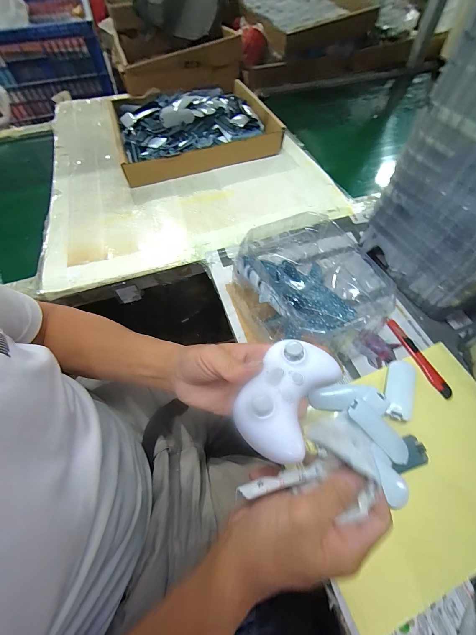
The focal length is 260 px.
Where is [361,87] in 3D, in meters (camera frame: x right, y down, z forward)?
(0.433, -0.805, 0.928)

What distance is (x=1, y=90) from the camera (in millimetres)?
866

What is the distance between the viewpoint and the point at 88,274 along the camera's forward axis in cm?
46.7

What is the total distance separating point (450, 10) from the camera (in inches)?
45.19

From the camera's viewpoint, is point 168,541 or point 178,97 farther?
point 178,97

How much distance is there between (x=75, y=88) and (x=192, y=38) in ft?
2.55

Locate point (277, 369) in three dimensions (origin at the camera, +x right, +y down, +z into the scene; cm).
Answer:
(3.6, 4.7, 24.3)

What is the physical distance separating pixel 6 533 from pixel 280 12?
1.43m

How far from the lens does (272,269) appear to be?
0.39 metres

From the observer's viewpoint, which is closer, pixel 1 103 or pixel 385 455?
pixel 385 455

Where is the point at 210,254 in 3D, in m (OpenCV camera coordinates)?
(-0.050, -0.115, 0.483)

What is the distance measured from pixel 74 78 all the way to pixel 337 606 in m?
1.90

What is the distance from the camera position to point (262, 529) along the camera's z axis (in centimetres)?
20.1

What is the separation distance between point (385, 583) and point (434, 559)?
5.8 cm

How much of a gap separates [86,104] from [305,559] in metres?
1.19

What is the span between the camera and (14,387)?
0.21 m

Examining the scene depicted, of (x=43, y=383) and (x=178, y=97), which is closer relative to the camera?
(x=43, y=383)

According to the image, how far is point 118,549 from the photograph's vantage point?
0.980 feet

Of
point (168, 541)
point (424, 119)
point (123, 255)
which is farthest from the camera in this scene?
point (123, 255)

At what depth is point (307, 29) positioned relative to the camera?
2.782 ft

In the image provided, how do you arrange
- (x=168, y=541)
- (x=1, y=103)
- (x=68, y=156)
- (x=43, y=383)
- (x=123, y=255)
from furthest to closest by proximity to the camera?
(x=1, y=103)
(x=68, y=156)
(x=123, y=255)
(x=168, y=541)
(x=43, y=383)

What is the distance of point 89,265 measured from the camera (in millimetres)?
475

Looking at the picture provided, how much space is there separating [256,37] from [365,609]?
1455 millimetres
